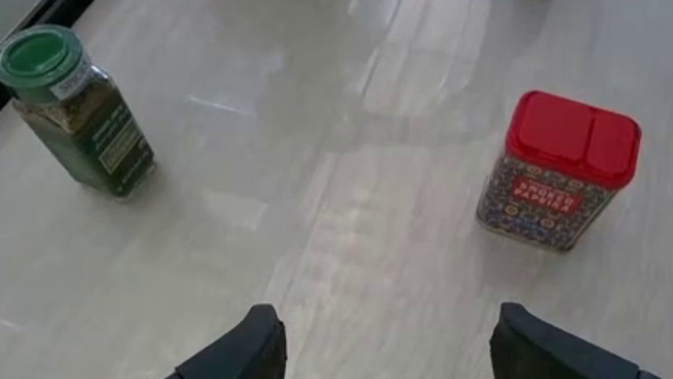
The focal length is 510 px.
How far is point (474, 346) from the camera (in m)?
0.296
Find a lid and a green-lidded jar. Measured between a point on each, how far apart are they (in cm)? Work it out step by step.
Lid: pixel (572, 138), depth: about 26.8 cm
Green-lidded jar: pixel (70, 105), depth: about 28.6 cm
Offset across the image: about 27.5 cm
Depth offset = 28.6 - 26.8 = 1.8 cm
Total distance = sqrt(offset across the image^2 + depth offset^2) = sqrt(27.5^2 + 1.8^2) = 27.6 cm
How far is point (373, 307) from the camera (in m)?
0.308
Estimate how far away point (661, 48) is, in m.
0.404
